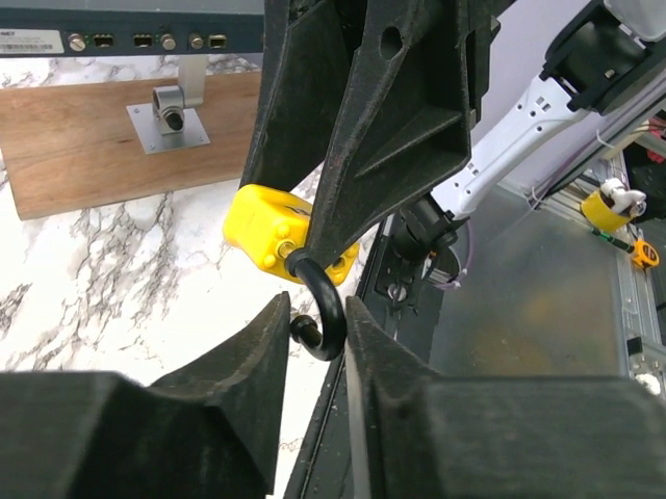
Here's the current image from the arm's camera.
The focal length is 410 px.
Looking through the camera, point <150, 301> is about 51.7 centimetres away.
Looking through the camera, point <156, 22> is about 32.8 centimetres away.
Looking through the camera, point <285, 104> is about 16.7 centimetres away.
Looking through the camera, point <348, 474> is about 49.5 centimetres away.
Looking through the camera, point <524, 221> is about 82.6 centimetres away.
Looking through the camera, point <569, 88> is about 42.7 centimetres away.
